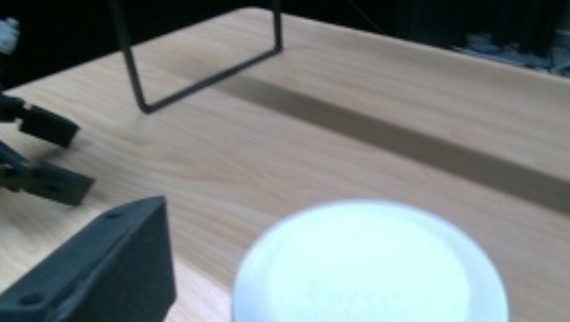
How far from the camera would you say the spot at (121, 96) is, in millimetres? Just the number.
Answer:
419
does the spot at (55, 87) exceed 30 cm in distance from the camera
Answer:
Yes.
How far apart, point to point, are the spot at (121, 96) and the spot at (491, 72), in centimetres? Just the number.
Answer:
32.9
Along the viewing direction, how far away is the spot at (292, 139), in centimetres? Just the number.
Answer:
34.1
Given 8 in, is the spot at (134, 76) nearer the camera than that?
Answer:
No.
